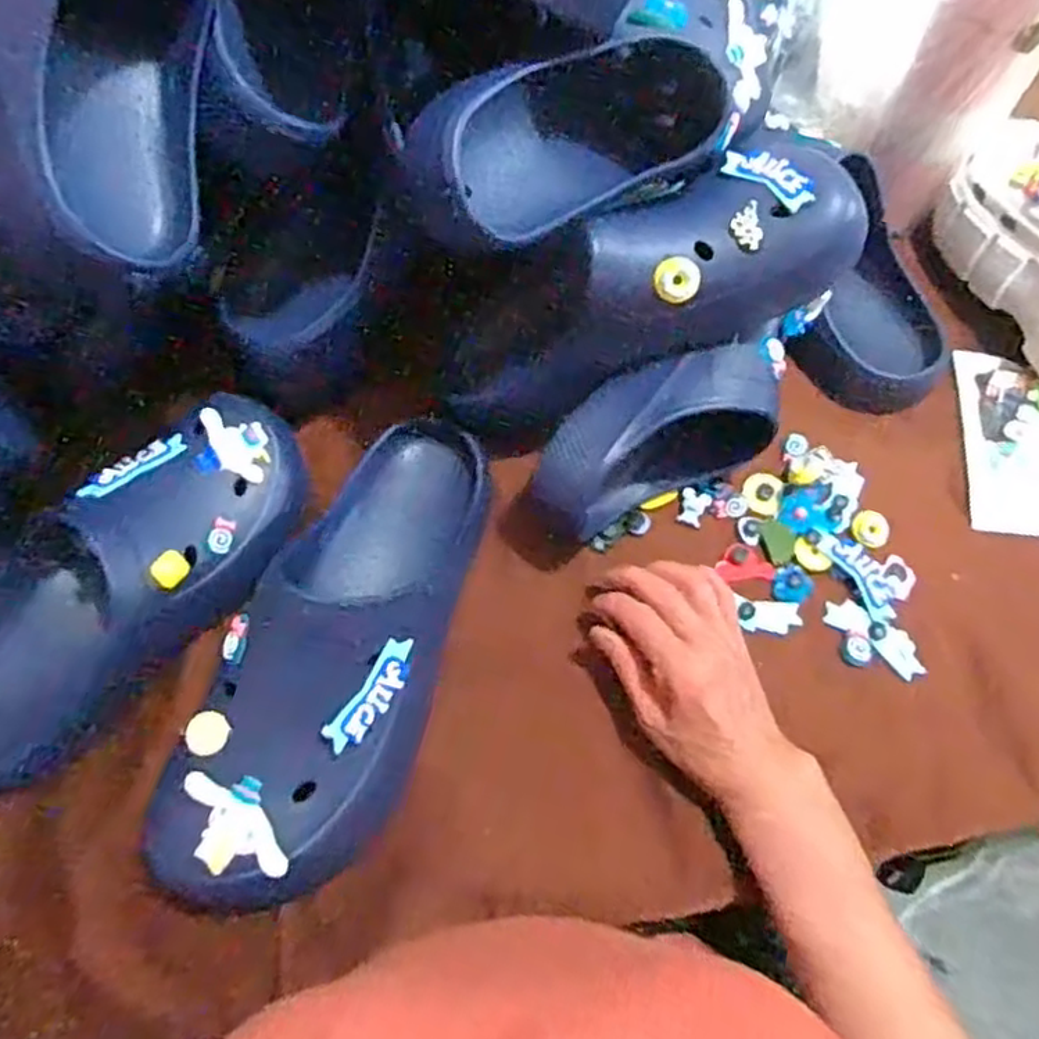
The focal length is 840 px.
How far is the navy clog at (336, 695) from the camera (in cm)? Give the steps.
Edges: (447, 423), (222, 911)
True size ≈ 31.0 cm
Size in the image = √((447 - 222)² + (911 - 423)²) = 537 px
Distance from the camera = focal length · true size / size in the image = 840 · 31.0 / 537 = 48.5 cm
